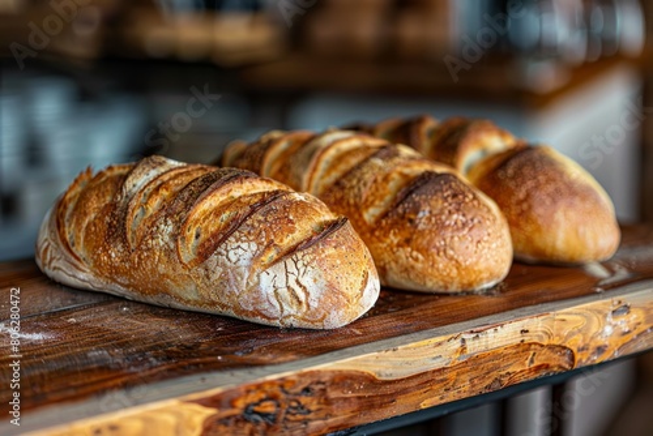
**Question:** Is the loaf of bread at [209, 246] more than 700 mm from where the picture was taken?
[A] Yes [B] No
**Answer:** A

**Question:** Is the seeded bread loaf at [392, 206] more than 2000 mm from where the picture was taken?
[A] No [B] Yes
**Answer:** A

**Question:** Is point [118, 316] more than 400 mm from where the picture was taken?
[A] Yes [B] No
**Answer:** A

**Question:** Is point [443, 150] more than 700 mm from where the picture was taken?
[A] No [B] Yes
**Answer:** B

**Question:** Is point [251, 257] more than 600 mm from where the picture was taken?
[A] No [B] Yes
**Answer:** B

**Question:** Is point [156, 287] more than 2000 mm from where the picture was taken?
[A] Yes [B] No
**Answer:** B

